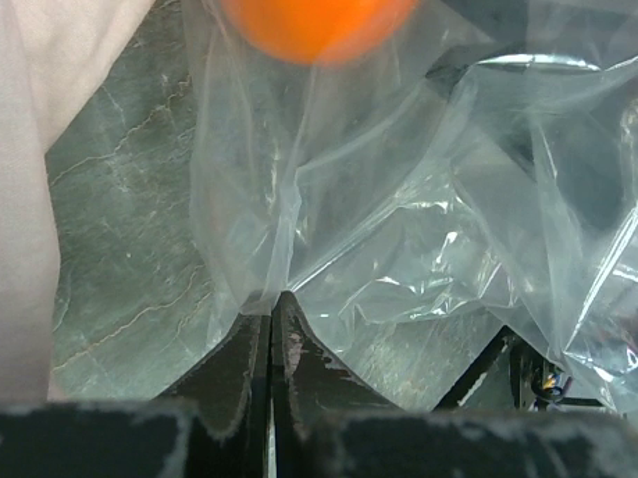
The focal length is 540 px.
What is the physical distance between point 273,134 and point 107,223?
70 mm

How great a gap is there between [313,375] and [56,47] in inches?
4.06

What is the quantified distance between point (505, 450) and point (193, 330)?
0.16 m

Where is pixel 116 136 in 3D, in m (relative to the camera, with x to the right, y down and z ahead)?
(-0.059, -0.029, 0.152)

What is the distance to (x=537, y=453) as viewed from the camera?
33 mm

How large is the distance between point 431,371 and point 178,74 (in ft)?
0.84

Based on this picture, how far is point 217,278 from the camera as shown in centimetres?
19.2

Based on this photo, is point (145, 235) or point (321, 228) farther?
point (321, 228)

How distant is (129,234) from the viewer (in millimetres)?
160

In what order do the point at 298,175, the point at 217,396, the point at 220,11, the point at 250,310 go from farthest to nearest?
the point at 298,175 → the point at 220,11 → the point at 250,310 → the point at 217,396

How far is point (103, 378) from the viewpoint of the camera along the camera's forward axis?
16.0cm

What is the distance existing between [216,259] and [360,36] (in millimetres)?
89

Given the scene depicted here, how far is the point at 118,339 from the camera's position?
6.38 inches

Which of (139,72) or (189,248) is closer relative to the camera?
(139,72)

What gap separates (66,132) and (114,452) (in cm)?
12.9

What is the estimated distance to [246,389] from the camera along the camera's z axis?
0.08 m

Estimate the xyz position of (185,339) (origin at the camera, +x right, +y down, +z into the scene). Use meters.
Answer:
(-0.046, 0.034, 0.183)

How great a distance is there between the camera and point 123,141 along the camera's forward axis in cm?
15.4

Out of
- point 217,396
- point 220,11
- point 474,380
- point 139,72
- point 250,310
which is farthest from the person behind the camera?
point 474,380

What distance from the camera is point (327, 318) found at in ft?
0.78

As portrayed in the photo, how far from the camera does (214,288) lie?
0.19 m

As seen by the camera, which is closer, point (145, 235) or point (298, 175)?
point (145, 235)

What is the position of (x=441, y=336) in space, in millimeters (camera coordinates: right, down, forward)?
(78, 63, 356)
